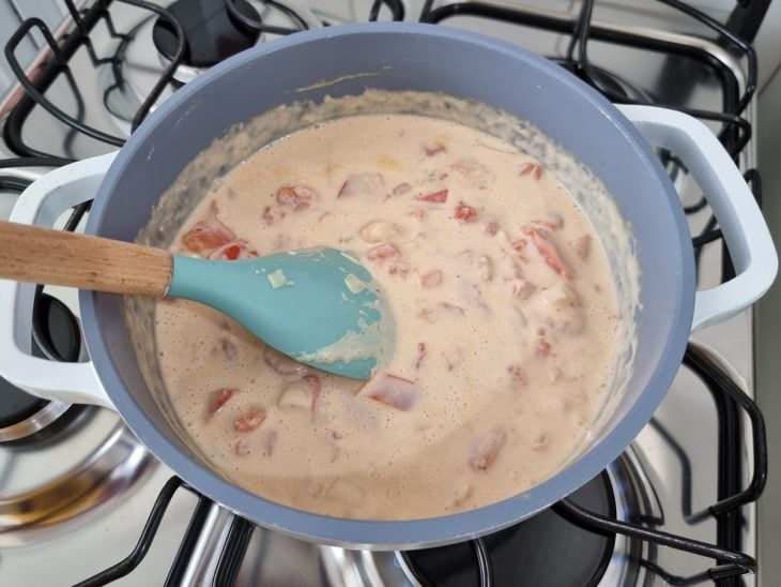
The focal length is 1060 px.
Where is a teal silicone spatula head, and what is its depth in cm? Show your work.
Pixel: (297, 304)
Edges: (173, 266), (394, 336)
Size in the image = sqrt((394 - 173)**2 + (336 - 266)**2) = 232 px
Physical size ~ 9.8 cm
Distance from the camera = focal length * physical size / size in the image = 1060 * 9.8 / 232 = 44.8 cm
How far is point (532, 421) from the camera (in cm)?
45.5
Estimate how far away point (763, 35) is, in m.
0.548
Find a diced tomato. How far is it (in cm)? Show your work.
Pixel: (391, 391)
Edges: (365, 385), (417, 397)
Size in the image = sqrt((417 - 365)**2 + (397 - 385)**2) = 53 px
Physical size ~ 2.3 cm
Distance from the camera = focal length * physical size / size in the image = 1060 * 2.3 / 53 = 46.0 cm
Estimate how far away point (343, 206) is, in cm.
51.5
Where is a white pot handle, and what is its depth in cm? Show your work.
Pixel: (723, 208)
Edges: (676, 111), (753, 302)
Size in the image = sqrt((753 - 676)**2 + (302 - 111)**2) = 206 px
Physical size ~ 8.0 cm
Distance from the camera = focal length * physical size / size in the image = 1060 * 8.0 / 206 = 41.2 cm
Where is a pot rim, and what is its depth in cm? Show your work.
Pixel: (396, 528)
Edges: (96, 370), (691, 310)
Size in the image = sqrt((691 - 96)**2 + (370 - 310)**2) = 598 px
Physical size ~ 20.5 cm
Distance from the camera = focal length * physical size / size in the image = 1060 * 20.5 / 598 = 36.3 cm
